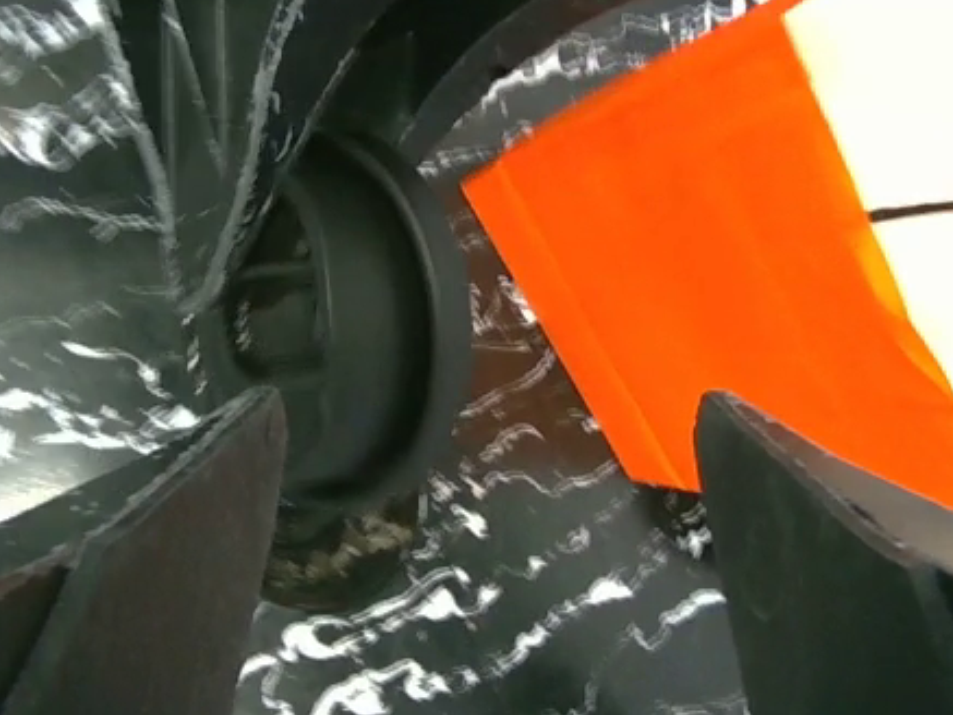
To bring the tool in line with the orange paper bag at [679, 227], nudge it right.
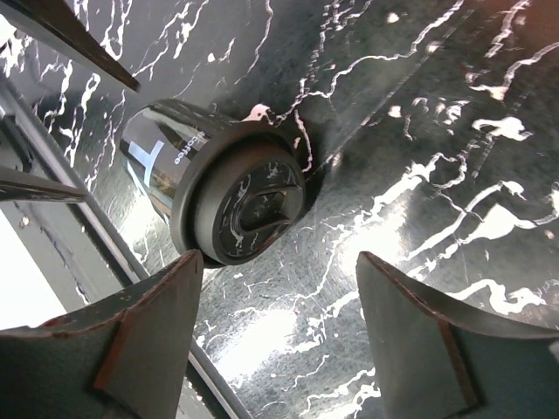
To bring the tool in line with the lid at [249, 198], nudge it left.
